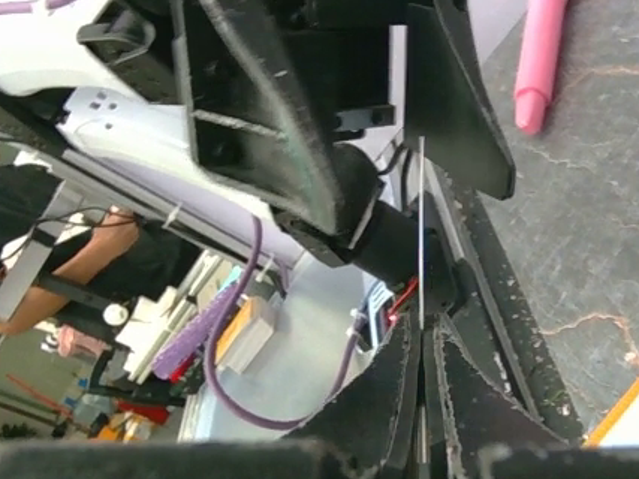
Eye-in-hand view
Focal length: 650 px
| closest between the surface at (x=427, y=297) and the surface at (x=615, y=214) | the surface at (x=615, y=214) |
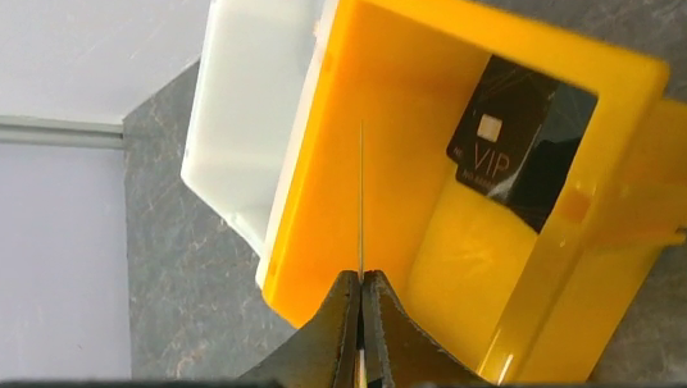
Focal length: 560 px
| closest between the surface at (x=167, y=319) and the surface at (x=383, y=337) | the surface at (x=383, y=337) |
